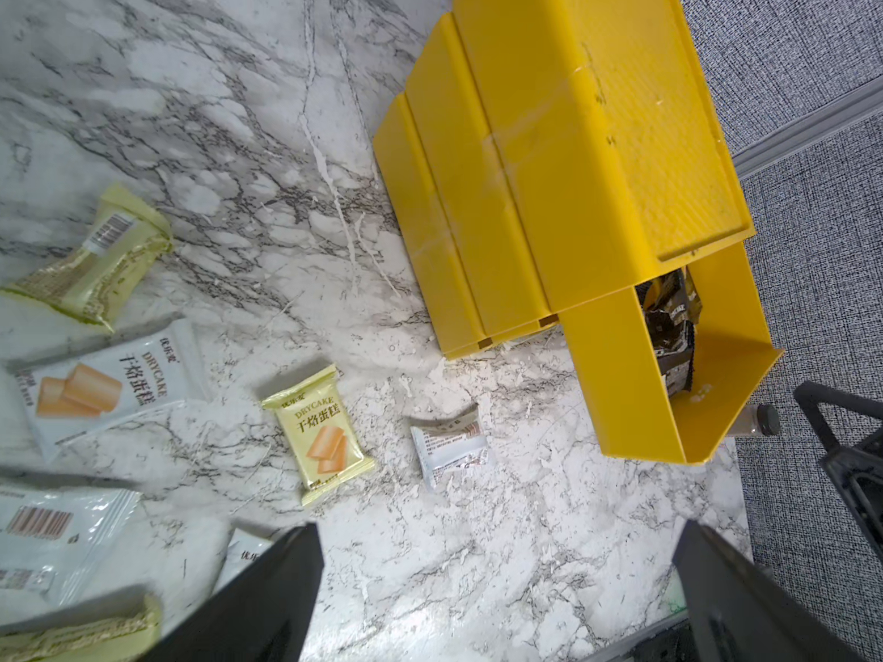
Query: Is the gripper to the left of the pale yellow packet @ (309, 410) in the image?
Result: no
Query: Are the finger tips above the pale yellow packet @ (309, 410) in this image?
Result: no
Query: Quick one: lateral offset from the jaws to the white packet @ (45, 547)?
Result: 226 millimetres left
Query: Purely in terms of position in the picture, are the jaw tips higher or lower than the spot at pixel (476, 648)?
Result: higher
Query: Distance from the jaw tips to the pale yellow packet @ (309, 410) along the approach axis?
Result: 157 millimetres
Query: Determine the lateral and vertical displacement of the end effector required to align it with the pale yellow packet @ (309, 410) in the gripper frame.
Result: 133 millimetres left / 85 millimetres down
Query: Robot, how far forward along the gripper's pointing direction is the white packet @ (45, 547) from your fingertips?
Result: 62 millimetres
